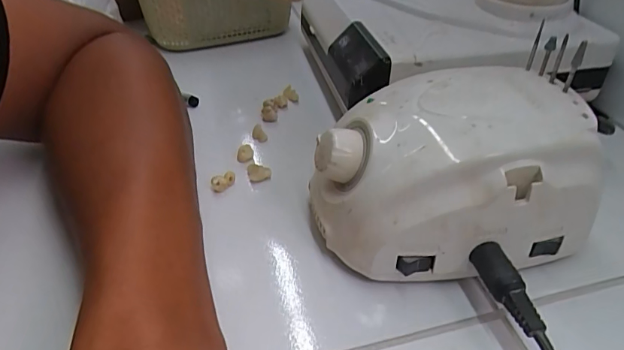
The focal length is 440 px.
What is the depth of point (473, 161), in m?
0.198
